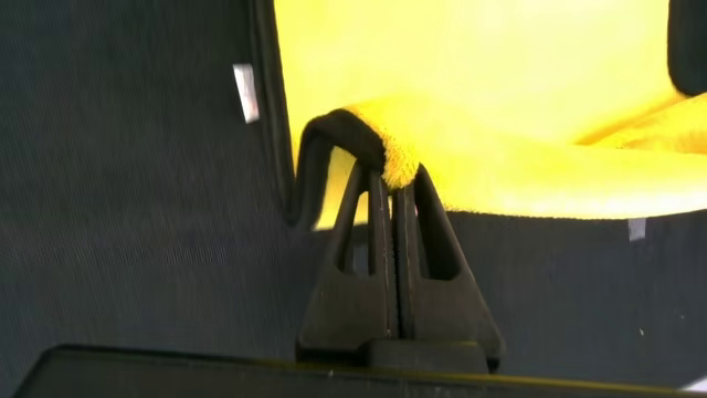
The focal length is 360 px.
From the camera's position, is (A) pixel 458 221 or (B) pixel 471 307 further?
(A) pixel 458 221

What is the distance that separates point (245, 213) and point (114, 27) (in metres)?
0.102

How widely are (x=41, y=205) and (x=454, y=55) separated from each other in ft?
0.747

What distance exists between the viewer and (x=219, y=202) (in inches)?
6.98

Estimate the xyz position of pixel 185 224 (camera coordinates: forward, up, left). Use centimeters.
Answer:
(17.3, -1.3, 7.8)

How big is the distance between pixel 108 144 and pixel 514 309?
0.264 metres

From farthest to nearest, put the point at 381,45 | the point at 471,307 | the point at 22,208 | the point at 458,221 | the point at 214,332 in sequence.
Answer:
the point at 458,221 > the point at 381,45 > the point at 214,332 > the point at 22,208 > the point at 471,307

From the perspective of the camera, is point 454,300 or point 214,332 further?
point 214,332

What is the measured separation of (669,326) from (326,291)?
388 mm

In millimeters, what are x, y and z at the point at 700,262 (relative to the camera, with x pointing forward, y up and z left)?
(323, -60, -324)

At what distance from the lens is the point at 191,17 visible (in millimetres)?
167

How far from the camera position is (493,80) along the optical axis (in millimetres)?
229

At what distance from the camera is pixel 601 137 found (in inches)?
10.22

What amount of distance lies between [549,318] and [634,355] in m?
0.115

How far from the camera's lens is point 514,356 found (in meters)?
0.256

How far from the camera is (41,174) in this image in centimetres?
15.2

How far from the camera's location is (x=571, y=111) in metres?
0.250

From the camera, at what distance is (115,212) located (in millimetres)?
162

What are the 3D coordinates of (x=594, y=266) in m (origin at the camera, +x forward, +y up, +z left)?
(0.275, -0.054, -0.193)

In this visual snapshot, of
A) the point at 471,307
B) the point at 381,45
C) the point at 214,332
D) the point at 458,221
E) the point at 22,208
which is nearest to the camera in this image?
the point at 471,307

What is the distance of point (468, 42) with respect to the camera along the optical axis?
21.9cm

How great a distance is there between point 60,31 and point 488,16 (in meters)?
0.225

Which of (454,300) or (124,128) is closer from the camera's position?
(454,300)
